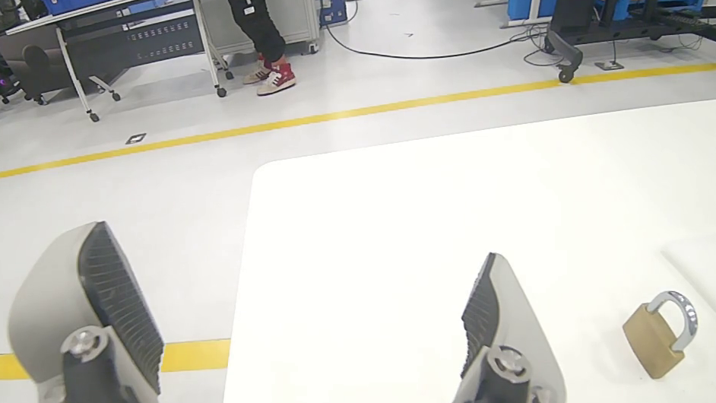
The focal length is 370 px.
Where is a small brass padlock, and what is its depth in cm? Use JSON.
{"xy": [654, 337], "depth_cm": 24.1}
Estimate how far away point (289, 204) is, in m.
0.449
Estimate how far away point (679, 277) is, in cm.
29.3
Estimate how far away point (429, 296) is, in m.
0.328
